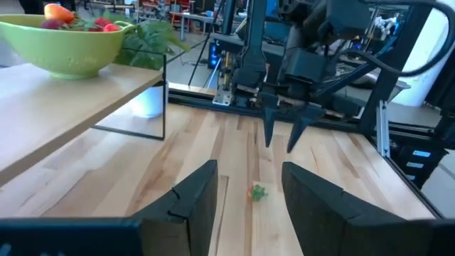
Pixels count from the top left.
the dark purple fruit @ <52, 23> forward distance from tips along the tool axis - 26.2 cm
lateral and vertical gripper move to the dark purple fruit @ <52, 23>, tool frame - left by 26.5 cm / up by 8.7 cm
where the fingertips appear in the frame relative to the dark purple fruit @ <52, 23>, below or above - below
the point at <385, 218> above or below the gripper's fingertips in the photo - below
